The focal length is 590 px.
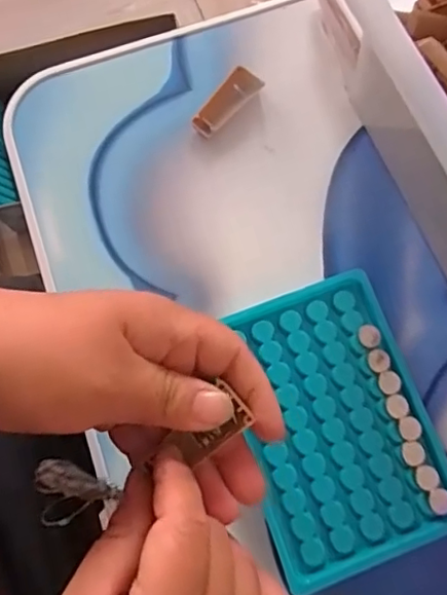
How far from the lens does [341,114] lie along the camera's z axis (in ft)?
1.166

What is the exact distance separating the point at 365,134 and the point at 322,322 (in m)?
0.122

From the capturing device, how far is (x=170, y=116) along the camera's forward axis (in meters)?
0.350

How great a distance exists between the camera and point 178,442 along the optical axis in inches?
10.54

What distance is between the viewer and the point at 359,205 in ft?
1.145

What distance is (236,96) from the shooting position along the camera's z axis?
0.350 meters

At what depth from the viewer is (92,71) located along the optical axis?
35.3cm

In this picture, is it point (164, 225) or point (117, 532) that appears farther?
point (164, 225)

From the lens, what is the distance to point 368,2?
0.247 metres

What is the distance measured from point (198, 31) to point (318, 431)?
25.1cm

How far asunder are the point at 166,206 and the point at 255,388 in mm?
129

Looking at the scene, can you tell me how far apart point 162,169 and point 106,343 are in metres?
0.149

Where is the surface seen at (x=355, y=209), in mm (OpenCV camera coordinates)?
(78, -56, 349)

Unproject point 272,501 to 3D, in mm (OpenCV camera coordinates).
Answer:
(24, 95, 313)

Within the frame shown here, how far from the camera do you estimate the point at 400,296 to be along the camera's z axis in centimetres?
34.1

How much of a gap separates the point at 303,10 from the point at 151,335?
9.86 inches

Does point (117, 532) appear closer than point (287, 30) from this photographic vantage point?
Yes

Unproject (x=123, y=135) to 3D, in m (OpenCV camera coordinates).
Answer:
(-0.061, -0.102, 0.345)

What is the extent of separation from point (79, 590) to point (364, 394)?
16.0 cm

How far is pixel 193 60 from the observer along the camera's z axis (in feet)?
1.166
